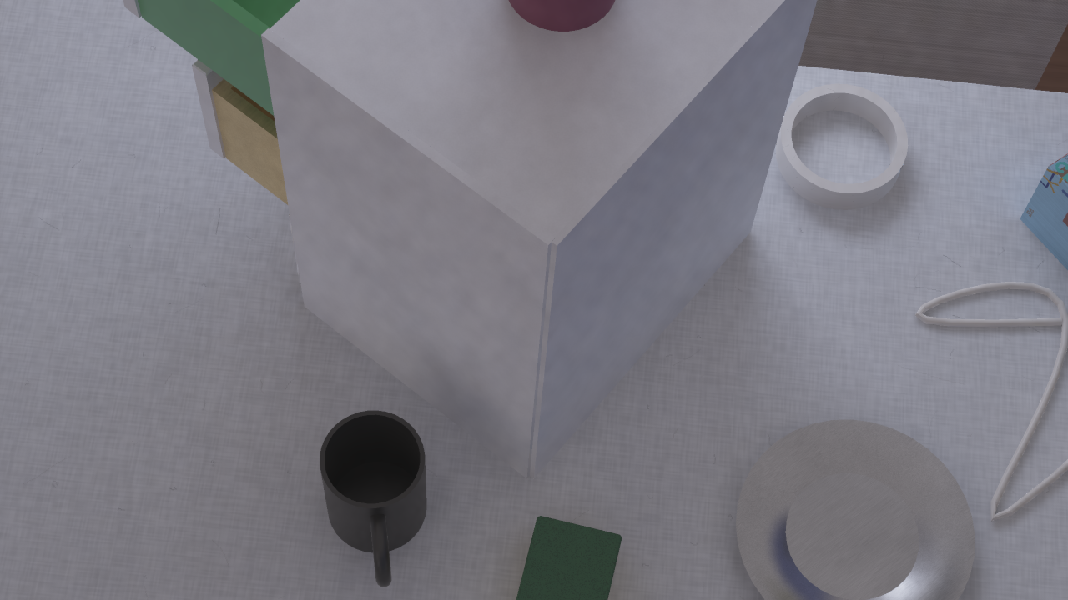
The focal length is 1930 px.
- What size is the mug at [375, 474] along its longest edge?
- 0.11 meters
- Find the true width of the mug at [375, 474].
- 0.06 meters
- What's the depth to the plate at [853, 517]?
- 1.27 meters
